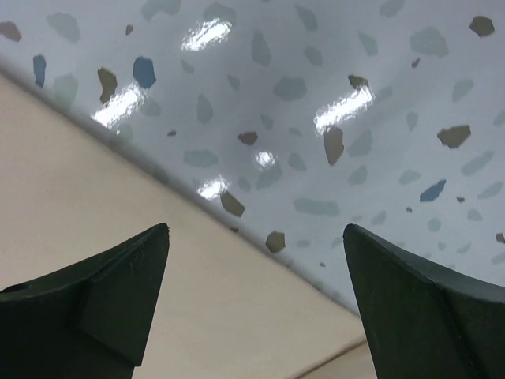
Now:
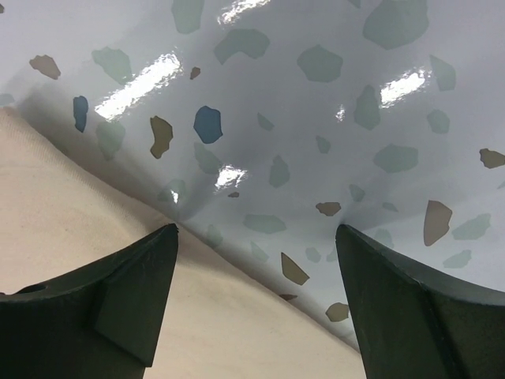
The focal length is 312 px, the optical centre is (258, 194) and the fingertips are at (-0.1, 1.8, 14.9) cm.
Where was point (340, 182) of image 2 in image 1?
[253, 114]
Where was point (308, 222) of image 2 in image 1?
[234, 152]
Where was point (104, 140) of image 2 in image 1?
[60, 93]
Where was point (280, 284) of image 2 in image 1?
[222, 218]
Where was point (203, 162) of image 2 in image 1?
[143, 105]
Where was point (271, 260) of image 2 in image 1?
[211, 194]
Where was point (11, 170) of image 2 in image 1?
out of view
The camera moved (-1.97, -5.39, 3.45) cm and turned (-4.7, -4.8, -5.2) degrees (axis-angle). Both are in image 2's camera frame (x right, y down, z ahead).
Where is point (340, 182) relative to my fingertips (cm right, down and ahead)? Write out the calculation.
Same point in image 1: (253, 114)
Lens distortion: small
With the camera's turn undone = (253, 114) rotated by (4.7, 4.8, 5.2) degrees = (288, 87)
Disparity in y = 87 - 182 = -95 px
Pixels from centre = 87 - 194 = -107 px
Depth = (focal length · move down - pixels from centre · move ahead) / disparity = (312 · (-5.39) - (-107) · 3.45) / (-95) = (-1681.68 - (-369.15)) / (-95) = -1312.53 / (-95) = 13.8 cm
Right of the camera = (x - centre x) · depth / focal length = (340 - 258) · 13.8 / 312 = 3.6 cm
Down from the camera = (y - centre y) · depth / focal length = (182 - 194) · 13.8 / 312 = -0.5 cm
From the fingertips = (right, down, depth) - fingertips = (3.6, -0.5, 13.8) - (-0.1, 1.8, 14.9) = (3.7, -2.3, -1.1) cm
Would the fingertips close on that exact spot? no
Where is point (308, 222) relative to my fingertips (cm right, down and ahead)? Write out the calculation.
Same point in image 1: (234, 152)
Lens distortion: small
With the camera's turn undone = (234, 152) rotated by (4.7, 4.8, 5.2) degrees = (265, 125)
Disparity in y = 125 - 222 = -97 px
Pixels from centre = 125 - 194 = -69 px
Depth = (focal length · move down - pixels from centre · move ahead) / disparity = (312 · (-5.39) - (-69) · 3.45) / (-97) = (-1681.68 - (-238.05)) / (-97) = -1443.63 / (-97) = 14.9 cm
Right of the camera = (x - centre x) · depth / focal length = (308 - 258) · 14.9 / 312 = 2.4 cm
Down from the camera = (y - centre y) · depth / focal length = (222 - 194) · 14.9 / 312 = 1.3 cm
From the fingertips = (right, down, depth) - fingertips = (2.4, 1.3, 14.9) - (-0.1, 1.8, 14.9) = (2.5, -0.5, 0.0) cm
Would the fingertips close on that exact spot? maybe
